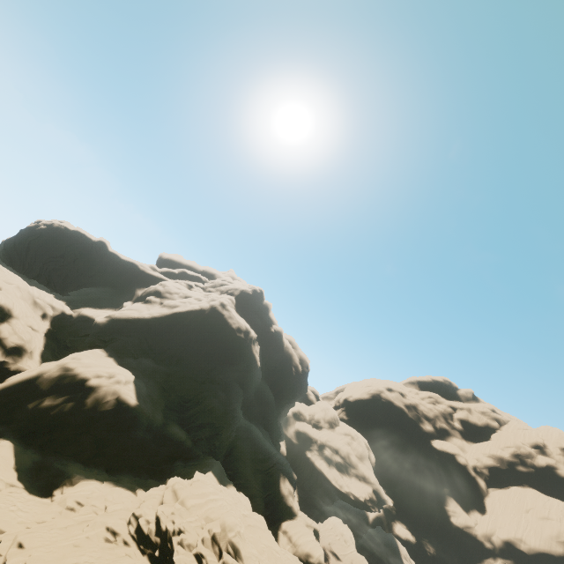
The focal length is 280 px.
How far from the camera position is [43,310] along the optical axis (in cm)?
3275

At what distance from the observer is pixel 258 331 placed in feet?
195

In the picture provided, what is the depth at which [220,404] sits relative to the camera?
129 ft

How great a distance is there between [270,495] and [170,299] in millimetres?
33301

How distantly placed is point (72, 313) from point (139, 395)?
53.2ft

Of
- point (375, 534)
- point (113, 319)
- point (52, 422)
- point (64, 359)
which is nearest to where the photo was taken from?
point (52, 422)

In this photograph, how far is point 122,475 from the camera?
25953 millimetres

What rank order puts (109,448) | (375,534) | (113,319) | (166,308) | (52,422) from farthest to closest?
(375,534)
(166,308)
(113,319)
(109,448)
(52,422)

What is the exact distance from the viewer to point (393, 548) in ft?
217

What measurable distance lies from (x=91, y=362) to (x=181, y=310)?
14.6m

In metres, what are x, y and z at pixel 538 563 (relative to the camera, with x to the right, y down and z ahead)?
(65.53, 72.07, 72.19)

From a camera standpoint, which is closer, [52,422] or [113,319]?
[52,422]

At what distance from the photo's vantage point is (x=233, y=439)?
131 ft

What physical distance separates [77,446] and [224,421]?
57.8ft

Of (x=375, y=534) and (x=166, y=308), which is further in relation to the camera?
(x=375, y=534)

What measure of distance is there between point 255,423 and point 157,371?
2304cm

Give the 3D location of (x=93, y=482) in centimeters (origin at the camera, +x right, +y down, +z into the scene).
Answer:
(-1474, 1571, 2209)

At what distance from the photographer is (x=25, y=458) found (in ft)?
68.7

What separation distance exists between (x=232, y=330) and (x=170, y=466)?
65.0ft

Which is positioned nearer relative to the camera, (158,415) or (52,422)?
(52,422)

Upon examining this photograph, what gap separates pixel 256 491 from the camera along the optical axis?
3900cm

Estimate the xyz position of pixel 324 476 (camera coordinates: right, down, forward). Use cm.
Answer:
(1105, 5026, 7294)

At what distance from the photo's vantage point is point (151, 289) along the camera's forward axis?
47406 mm
